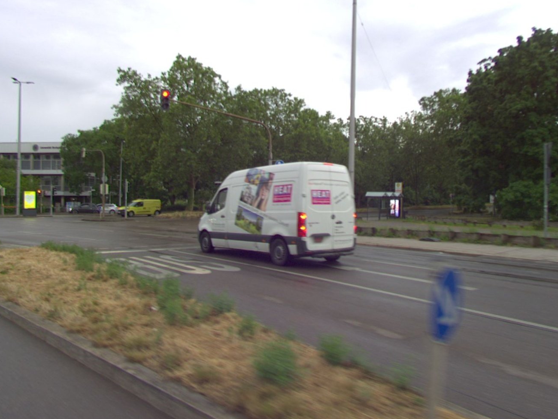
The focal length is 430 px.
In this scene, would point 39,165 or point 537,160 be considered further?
point 39,165

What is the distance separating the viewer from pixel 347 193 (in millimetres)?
10963

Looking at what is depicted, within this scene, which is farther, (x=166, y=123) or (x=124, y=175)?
(x=124, y=175)

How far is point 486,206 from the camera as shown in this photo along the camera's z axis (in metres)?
36.1

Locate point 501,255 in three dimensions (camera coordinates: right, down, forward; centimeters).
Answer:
(667, 132, 1275)

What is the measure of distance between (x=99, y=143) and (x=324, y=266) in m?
58.5

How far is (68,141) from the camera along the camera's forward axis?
205 feet

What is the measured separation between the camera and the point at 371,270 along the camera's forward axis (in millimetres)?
10466

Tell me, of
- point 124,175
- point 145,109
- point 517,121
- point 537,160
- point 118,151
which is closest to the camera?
point 517,121

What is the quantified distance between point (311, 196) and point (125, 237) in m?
16.2

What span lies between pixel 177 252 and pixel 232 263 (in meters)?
3.50

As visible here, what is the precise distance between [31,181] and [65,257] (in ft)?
189

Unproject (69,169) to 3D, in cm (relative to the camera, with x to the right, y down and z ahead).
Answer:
(-3109, -580, 6381)

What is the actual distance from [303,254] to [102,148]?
189 feet

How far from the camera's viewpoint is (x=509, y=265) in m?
11.5

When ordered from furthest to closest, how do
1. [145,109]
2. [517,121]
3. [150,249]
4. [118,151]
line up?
[118,151], [145,109], [517,121], [150,249]

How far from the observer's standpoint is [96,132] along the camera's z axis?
211ft

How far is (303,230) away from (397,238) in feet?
31.2

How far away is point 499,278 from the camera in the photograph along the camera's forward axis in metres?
9.24

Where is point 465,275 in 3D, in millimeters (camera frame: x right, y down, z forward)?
(4278, 1458, 9780)

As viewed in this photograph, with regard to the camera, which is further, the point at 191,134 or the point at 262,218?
the point at 191,134

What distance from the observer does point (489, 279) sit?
9227mm

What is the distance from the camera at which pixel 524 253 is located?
1295cm
